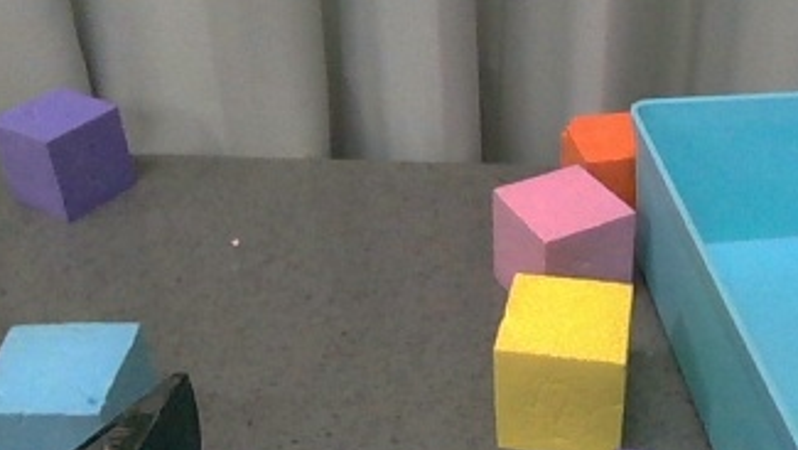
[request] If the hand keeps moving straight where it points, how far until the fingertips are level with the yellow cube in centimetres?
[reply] I'd say 26.3 cm.
